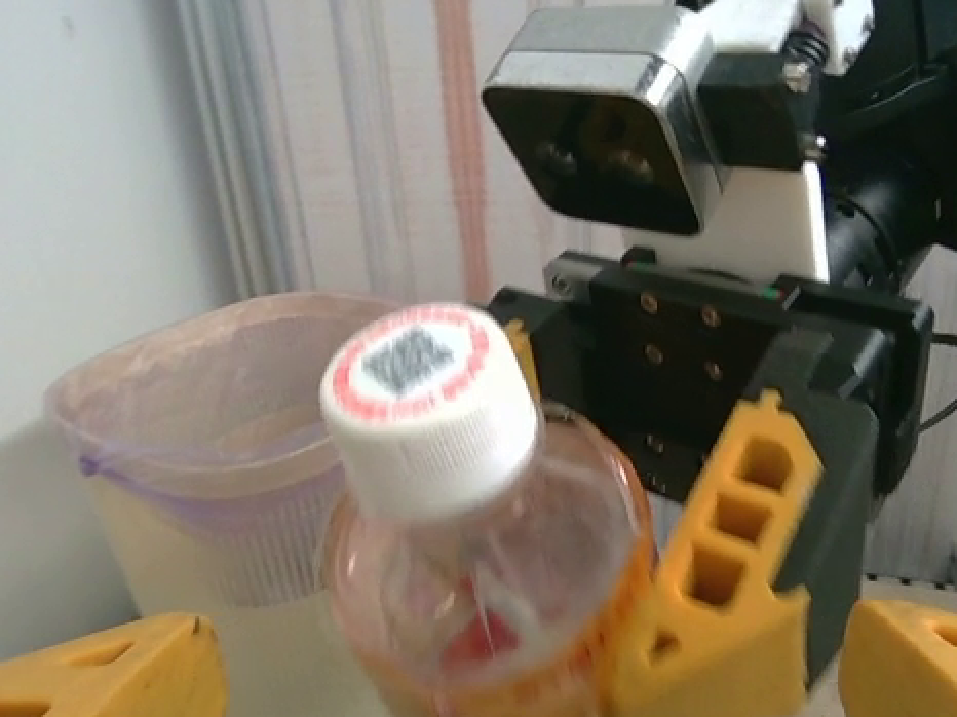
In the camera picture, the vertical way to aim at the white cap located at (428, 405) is up.
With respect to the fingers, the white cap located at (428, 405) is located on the left.
